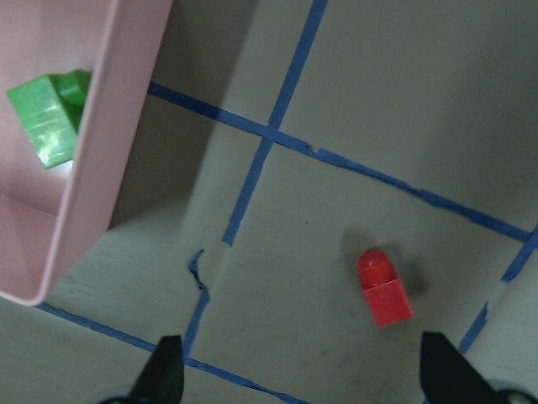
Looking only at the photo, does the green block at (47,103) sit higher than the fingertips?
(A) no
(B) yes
(B)
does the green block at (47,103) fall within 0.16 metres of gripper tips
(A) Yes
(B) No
(B)
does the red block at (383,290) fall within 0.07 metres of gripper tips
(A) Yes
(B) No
(B)
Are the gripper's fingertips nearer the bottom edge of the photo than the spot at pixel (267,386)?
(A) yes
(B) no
(B)
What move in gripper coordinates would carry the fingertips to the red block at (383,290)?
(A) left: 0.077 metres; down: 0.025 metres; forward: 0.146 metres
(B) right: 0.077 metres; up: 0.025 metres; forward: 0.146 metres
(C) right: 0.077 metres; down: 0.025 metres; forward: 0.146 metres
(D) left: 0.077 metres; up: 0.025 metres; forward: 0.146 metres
(C)
